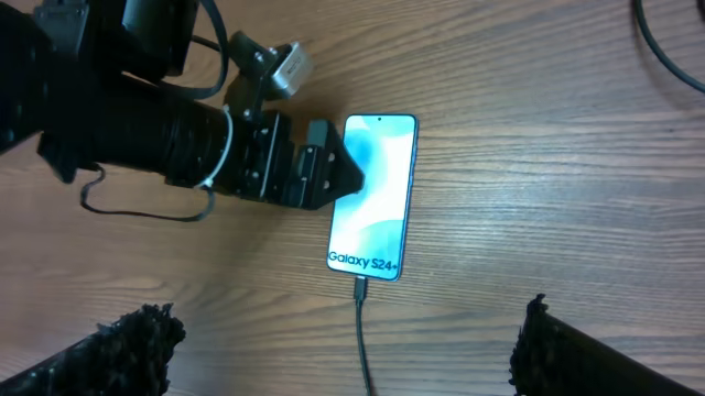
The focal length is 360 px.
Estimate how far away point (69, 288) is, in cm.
51.2
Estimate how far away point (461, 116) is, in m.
0.331
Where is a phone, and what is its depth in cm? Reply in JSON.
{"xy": [380, 135], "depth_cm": 35.0}
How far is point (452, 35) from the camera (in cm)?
34.3
